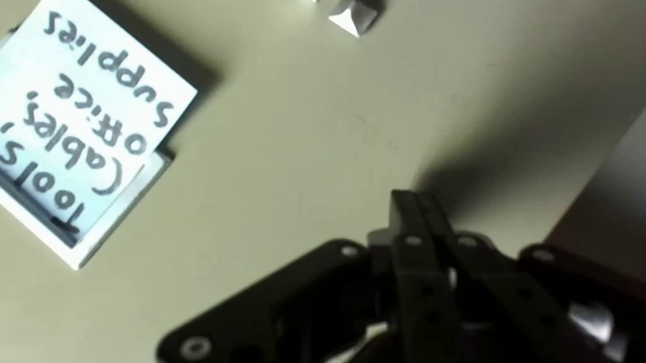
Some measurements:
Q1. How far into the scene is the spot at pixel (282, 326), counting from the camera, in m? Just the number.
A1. 0.097

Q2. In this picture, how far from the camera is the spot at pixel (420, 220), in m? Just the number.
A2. 0.144

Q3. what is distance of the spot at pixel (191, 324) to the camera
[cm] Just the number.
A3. 9.3

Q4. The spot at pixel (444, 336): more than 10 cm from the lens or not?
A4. no

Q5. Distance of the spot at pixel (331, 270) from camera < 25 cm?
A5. yes

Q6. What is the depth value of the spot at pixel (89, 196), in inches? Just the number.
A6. 8.1

